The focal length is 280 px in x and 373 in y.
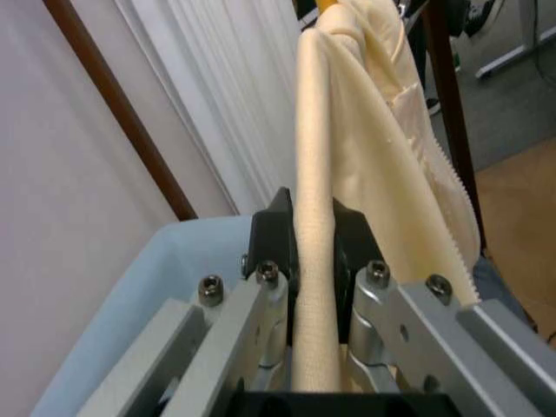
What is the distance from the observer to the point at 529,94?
1.46 m

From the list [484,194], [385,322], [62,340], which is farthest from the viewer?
[484,194]

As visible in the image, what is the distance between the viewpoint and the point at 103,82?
0.70m

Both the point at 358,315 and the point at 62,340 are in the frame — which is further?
the point at 62,340

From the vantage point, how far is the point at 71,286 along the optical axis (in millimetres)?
607

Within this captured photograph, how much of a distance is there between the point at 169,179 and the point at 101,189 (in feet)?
0.56

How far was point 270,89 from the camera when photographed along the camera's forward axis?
1045mm

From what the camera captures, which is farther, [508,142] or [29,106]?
[508,142]

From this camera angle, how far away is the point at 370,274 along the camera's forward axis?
0.301 ft

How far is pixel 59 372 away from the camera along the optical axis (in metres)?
0.49

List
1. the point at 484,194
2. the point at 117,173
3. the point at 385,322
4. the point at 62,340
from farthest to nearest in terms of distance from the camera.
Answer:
the point at 484,194 → the point at 117,173 → the point at 62,340 → the point at 385,322

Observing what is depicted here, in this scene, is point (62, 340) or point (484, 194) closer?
point (62, 340)

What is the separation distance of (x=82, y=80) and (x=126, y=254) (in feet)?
1.23

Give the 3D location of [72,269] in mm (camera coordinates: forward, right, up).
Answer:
(617, -446, -98)

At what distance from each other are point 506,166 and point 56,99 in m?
1.68

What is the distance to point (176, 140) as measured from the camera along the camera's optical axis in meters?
1.03

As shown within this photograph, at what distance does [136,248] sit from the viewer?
0.77m

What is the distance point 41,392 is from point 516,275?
133.8cm

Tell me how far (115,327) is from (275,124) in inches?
30.13

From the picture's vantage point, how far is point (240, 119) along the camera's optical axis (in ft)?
3.56

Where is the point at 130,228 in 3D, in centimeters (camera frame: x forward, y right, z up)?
(77.4, -39.6, -3.6)

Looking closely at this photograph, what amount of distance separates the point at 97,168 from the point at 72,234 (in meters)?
0.15

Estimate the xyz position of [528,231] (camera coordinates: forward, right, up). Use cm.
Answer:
(102.5, 94.0, -5.7)
